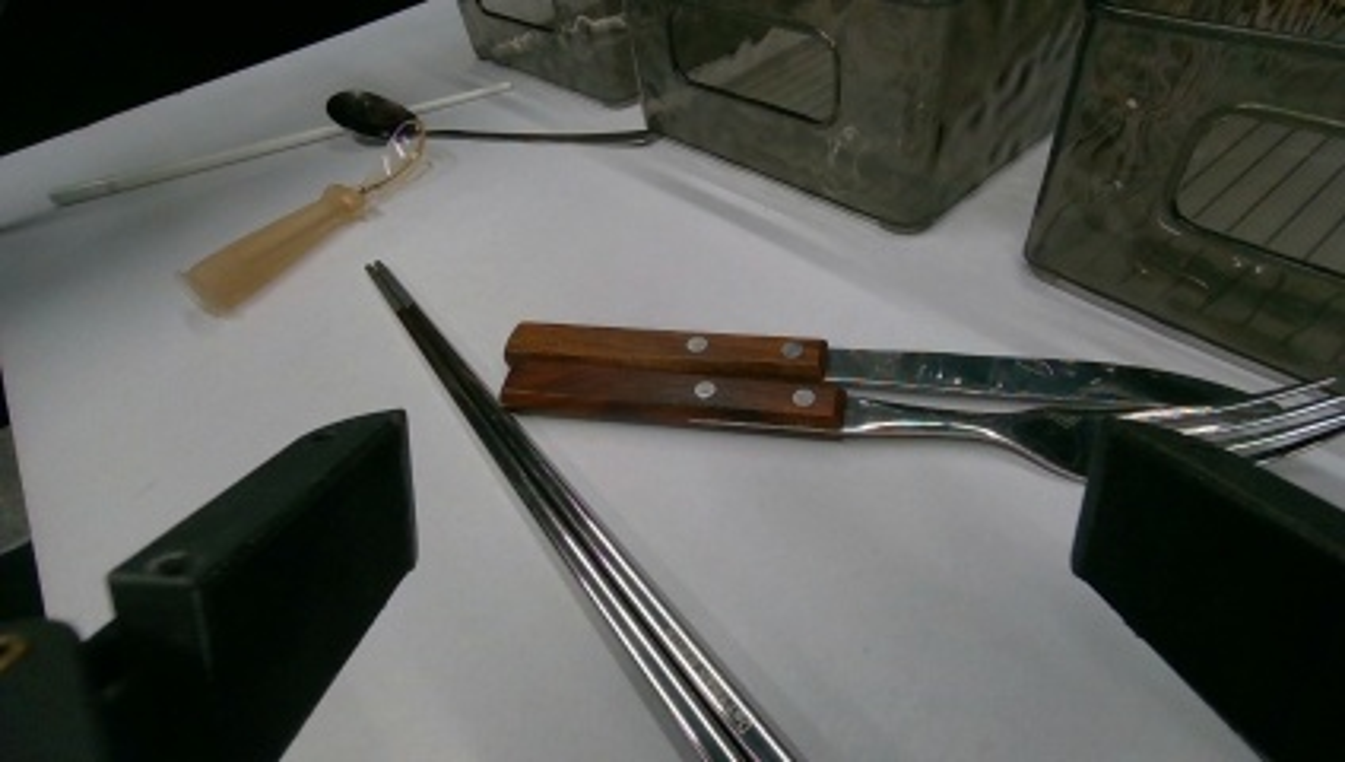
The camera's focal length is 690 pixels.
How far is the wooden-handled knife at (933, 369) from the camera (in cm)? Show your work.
True span ≈ 19.5 cm
Endpoints: (509, 342), (1240, 390)
Span in the image = √((1240 − 509)² + (390 − 342)²) = 733 px
Distance = focal length × true span / span in the image = 690 × 19.5 / 733 = 18.4 cm
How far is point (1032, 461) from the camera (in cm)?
16.6
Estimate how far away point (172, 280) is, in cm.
29.5
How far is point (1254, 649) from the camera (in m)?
0.066
